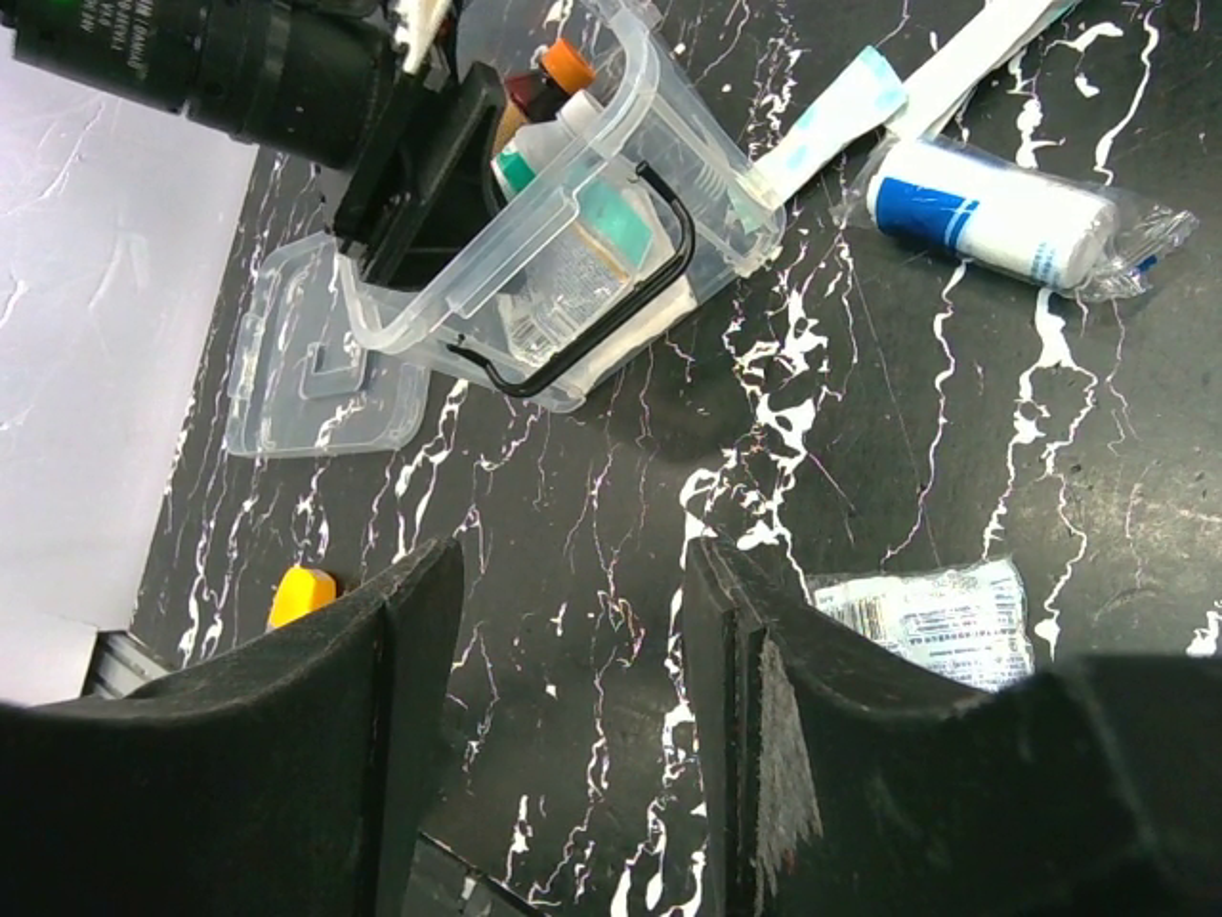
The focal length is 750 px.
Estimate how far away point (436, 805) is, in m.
0.400
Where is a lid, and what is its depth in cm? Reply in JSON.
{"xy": [562, 62], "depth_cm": 41.0}
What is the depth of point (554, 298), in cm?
31.2
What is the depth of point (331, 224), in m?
0.297
